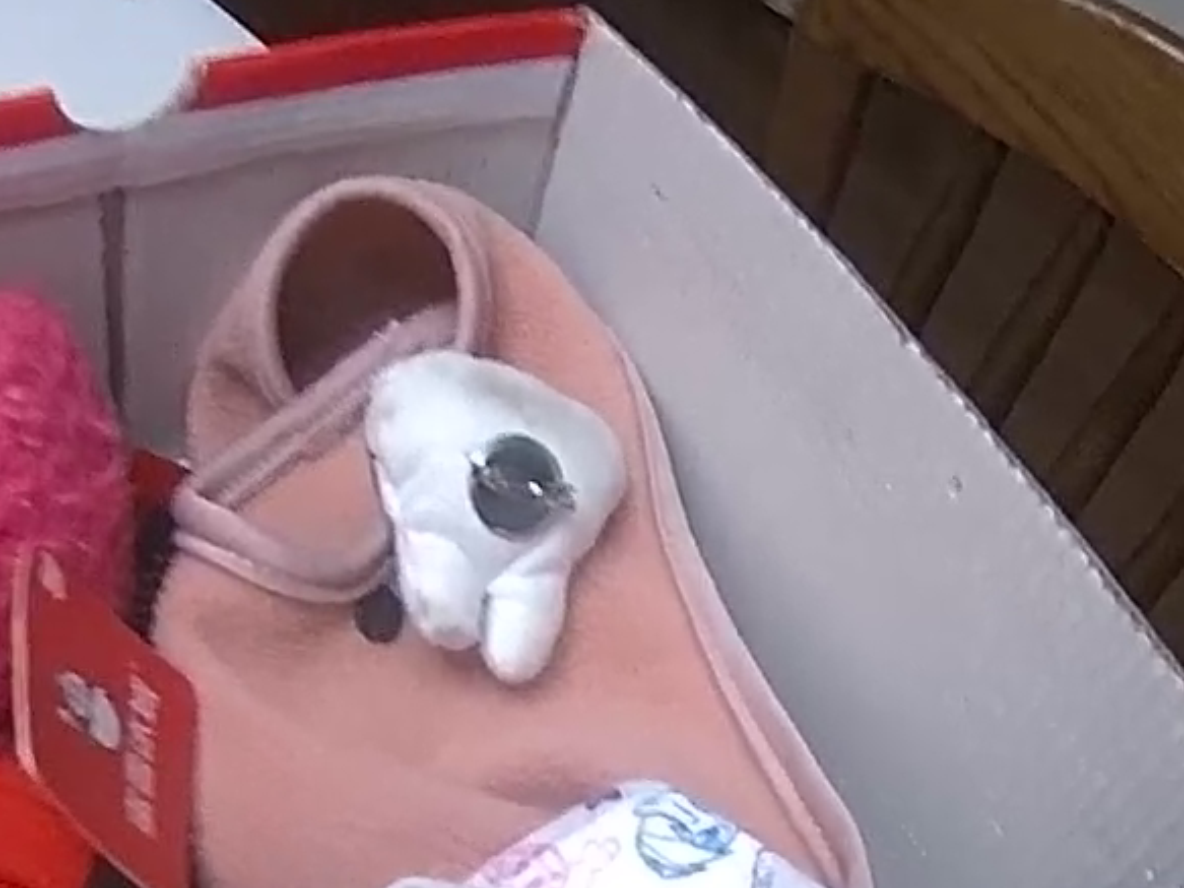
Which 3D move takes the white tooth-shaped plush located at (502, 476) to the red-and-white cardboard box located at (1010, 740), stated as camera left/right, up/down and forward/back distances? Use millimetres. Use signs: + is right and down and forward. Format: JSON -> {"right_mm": 84, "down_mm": 45, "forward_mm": -21}
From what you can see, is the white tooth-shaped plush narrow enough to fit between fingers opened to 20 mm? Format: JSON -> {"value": false}
